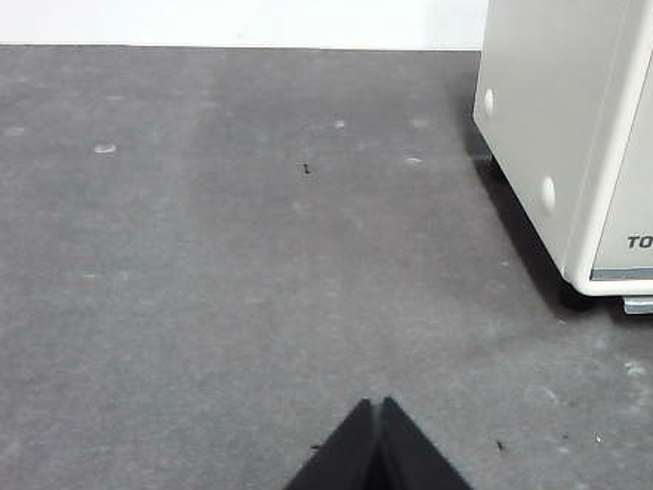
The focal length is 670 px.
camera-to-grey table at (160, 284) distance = 35.4 centimetres
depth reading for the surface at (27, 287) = 35.2 centimetres
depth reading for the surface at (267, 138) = 51.3 centimetres
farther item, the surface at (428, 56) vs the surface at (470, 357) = The surface at (428, 56)
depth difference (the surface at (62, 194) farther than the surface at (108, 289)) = 8.3 centimetres
